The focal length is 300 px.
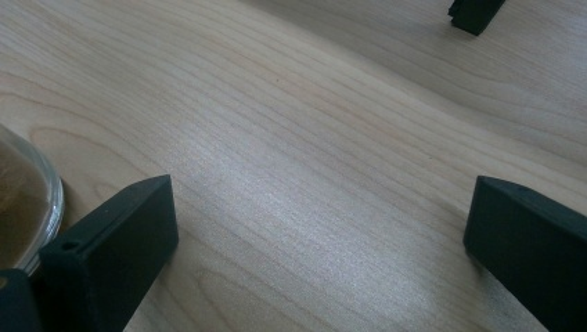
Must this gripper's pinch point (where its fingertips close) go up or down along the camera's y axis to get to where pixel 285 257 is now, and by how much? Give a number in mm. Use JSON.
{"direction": "down", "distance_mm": 24}

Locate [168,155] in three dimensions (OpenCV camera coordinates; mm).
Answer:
(-49, -4, 117)

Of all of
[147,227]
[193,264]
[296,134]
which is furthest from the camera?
[296,134]

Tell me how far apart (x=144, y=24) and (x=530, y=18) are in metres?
0.198

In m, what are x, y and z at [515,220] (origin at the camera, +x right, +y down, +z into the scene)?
(0.051, 0.013, 0.069)

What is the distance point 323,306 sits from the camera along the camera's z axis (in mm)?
92

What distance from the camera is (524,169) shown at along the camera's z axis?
4.45 inches

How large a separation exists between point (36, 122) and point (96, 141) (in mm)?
30

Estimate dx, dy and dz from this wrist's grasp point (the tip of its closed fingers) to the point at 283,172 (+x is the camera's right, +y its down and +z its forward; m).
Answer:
(-0.013, -0.004, 0.001)

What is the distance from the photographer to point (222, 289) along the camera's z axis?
0.094 meters

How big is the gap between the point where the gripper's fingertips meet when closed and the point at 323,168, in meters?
0.006

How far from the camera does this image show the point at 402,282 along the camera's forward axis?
3.73 inches

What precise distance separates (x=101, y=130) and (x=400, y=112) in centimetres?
12.4

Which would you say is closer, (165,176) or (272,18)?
(165,176)

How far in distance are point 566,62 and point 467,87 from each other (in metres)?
0.052

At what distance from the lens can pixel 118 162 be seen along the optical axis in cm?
11.6

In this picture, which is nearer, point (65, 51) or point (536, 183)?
point (536, 183)

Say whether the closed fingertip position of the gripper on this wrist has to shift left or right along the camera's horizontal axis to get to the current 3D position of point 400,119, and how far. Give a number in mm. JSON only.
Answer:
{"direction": "right", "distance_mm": 35}

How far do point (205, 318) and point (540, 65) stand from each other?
17.5 cm

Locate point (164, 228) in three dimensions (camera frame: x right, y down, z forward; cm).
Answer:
(-3.4, 1.7, 7.9)

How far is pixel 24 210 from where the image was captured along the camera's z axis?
0.275 ft

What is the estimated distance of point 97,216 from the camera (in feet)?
0.212

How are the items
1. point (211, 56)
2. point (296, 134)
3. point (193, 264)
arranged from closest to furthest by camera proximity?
point (193, 264), point (296, 134), point (211, 56)

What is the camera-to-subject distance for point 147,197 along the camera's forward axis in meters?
0.073

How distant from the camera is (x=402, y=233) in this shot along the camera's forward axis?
10.2 centimetres

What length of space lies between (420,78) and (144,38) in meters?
0.134
